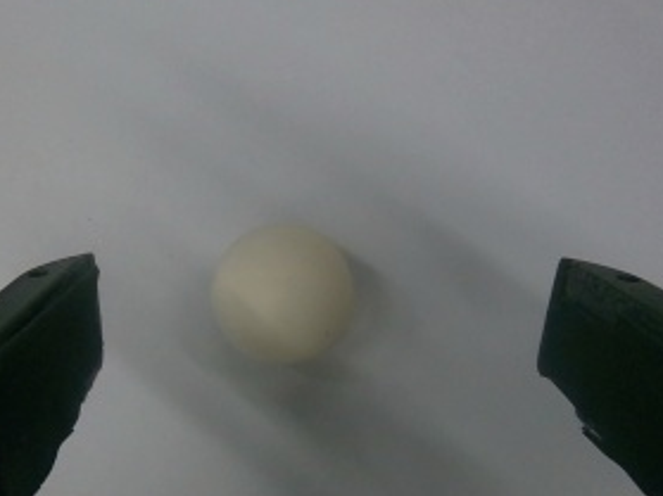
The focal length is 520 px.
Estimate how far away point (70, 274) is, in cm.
8.3
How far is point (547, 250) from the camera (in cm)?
17.6
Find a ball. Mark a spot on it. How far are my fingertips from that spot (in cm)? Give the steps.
Where the fingertips would meet: pixel (308, 283), depth ≈ 11.2 cm
Ball: pixel (283, 293), depth ≈ 13.5 cm
Ahead = object depth − fingertip depth = 13.5 − 11.2 = 2.3 cm
Right of the fingertips ≈ -0.5 cm
Down from the fingertips ≈ 0.4 cm
Total distance = √(ahead² + right² + down²) = √(2.3² + (-0.5)² + 0.4²) = 2.4 cm
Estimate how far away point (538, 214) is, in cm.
18.0
